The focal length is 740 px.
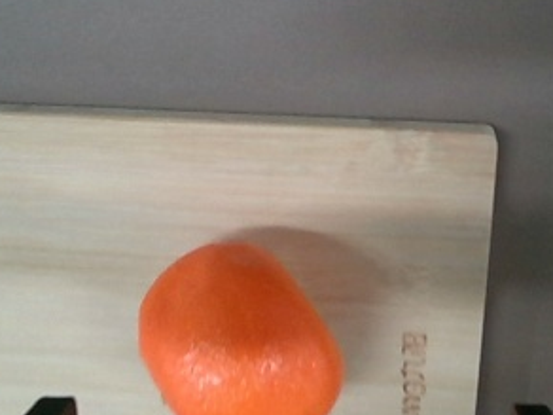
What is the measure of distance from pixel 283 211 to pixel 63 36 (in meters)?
0.110

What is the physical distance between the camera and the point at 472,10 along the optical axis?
10.26 inches

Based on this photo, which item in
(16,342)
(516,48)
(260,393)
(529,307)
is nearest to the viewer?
(260,393)

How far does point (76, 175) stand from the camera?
29.9 centimetres

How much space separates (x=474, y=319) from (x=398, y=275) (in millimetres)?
35

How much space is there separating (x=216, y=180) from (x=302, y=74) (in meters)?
0.053

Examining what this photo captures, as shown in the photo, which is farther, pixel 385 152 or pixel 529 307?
pixel 529 307

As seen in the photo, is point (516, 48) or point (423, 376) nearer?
point (516, 48)

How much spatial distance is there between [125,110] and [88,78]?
2.0cm

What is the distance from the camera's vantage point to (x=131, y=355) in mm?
325

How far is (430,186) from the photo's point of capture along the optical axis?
27.3cm

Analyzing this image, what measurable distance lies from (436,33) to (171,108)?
10.8 cm

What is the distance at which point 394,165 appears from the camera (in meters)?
0.273

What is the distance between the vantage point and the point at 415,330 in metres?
0.297

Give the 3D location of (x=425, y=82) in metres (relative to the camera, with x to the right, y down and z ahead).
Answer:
(0.057, -0.048, 0.273)

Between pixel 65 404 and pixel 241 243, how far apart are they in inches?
4.99

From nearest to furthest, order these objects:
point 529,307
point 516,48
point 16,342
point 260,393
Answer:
point 260,393 < point 516,48 < point 529,307 < point 16,342

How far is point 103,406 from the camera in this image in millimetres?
337

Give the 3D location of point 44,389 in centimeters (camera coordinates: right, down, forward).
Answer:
(-10.2, 8.0, 33.9)

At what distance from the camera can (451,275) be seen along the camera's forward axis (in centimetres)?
28.5

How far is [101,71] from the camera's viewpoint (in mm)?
295

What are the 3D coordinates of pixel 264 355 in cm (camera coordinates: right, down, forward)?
(-0.3, 4.7, 23.9)

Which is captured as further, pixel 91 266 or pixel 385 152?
pixel 91 266
